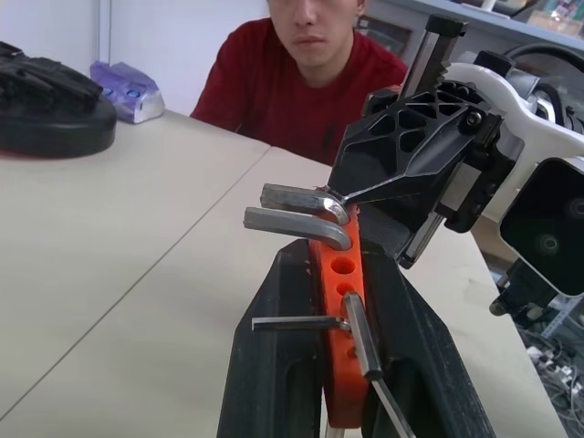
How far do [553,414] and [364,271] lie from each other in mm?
349

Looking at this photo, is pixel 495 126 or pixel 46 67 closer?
pixel 495 126

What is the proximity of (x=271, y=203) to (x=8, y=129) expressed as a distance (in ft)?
1.516

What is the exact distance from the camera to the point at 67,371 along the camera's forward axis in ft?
0.737

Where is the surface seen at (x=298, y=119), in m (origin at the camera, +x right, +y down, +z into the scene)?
(0.014, -0.221, 0.787)

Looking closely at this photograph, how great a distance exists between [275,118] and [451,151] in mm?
721

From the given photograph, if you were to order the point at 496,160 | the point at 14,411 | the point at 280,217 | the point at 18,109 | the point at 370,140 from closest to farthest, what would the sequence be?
the point at 280,217 < the point at 370,140 < the point at 496,160 < the point at 14,411 < the point at 18,109

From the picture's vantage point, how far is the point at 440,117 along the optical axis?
0.114 m

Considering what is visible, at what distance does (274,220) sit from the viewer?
0.231 feet

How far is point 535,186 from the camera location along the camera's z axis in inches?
5.23

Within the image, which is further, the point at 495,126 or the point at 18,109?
the point at 18,109

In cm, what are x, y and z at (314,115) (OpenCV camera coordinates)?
(4.7, -22.6, 77.6)

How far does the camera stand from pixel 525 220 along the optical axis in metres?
0.137

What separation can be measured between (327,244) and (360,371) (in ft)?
0.080

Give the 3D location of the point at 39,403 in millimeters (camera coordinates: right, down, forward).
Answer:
(-146, 106, 205)

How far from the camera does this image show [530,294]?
0.164m

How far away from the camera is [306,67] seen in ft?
2.342

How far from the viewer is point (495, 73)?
0.140 metres

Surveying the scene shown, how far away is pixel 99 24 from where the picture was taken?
887mm

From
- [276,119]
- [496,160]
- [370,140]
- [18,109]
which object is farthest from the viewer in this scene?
[276,119]

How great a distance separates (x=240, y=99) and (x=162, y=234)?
1.729ft

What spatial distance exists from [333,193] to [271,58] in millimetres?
751
